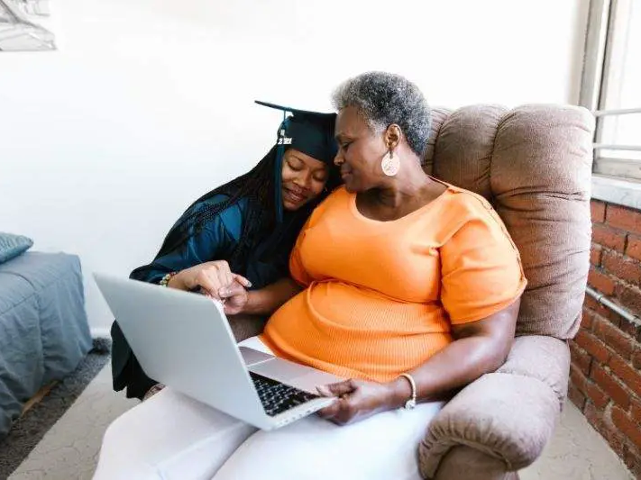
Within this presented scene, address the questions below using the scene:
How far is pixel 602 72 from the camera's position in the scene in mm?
1777

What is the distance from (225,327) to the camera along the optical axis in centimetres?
77

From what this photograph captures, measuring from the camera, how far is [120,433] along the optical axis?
38.7 inches

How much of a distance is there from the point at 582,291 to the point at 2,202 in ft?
6.89

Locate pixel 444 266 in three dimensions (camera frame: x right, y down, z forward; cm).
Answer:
(26, 6, 108)

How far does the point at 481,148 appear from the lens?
1295 mm

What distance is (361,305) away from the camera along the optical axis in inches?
44.1

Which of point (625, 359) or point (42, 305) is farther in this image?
point (42, 305)

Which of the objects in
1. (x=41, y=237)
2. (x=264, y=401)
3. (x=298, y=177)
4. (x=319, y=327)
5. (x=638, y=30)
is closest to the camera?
(x=264, y=401)

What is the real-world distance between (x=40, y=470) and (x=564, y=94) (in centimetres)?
211

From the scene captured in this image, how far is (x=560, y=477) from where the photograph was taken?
1452 mm

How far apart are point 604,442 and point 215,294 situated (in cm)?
133

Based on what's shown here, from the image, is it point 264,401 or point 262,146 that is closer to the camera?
point 264,401

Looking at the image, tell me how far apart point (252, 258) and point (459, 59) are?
1057mm

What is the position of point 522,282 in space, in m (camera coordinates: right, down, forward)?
(0.43, 0.09, 1.08)

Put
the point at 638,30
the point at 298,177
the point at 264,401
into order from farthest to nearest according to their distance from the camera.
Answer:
the point at 638,30 → the point at 298,177 → the point at 264,401

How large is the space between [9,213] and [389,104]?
1688mm

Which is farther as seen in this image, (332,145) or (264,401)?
(332,145)

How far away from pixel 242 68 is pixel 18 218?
1104 millimetres

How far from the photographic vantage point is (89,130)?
1.97m

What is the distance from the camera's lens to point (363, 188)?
1216mm

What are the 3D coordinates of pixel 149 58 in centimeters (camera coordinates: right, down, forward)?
(-63, -67, 189)

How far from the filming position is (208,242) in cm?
133
